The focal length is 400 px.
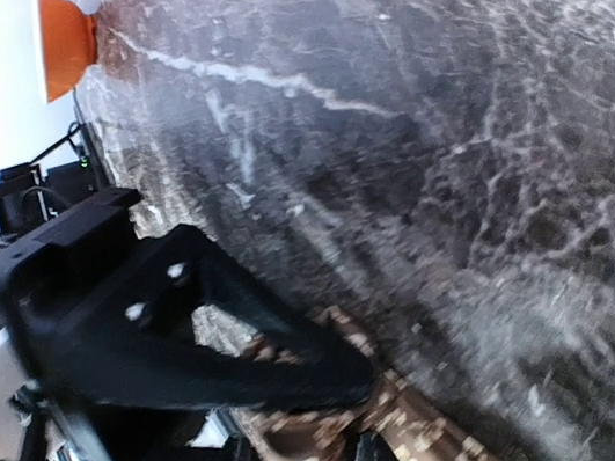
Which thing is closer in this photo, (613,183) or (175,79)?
(613,183)

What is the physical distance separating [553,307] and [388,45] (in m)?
0.06

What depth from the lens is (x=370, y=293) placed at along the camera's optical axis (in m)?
0.11

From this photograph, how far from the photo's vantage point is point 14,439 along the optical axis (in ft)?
0.28

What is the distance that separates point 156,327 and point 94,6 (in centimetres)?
34.6

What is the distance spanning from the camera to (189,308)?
0.12m

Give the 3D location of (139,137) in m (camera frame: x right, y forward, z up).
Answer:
(-0.115, 0.252, 0.065)

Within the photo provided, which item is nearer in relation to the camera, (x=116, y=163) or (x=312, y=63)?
(x=312, y=63)

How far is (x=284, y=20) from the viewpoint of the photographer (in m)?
0.10

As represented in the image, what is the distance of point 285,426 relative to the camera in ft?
0.31

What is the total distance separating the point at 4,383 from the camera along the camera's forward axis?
8.4 centimetres

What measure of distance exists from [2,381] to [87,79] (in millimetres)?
419

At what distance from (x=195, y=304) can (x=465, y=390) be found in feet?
0.28

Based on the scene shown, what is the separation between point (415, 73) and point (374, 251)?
0.05 metres

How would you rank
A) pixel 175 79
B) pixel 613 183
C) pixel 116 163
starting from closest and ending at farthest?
pixel 613 183 → pixel 175 79 → pixel 116 163

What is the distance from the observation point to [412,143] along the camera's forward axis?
0.265 feet

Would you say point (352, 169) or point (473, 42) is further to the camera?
point (352, 169)

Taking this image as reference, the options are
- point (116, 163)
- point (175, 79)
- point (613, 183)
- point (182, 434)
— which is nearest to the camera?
point (613, 183)

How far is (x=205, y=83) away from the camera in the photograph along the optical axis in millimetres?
150

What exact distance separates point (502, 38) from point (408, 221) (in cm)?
4.5

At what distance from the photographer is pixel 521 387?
0.07 m

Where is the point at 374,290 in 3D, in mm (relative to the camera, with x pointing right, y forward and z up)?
(18, 104, -16)

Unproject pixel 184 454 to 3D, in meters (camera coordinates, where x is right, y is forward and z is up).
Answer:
(-0.040, 0.110, -0.072)
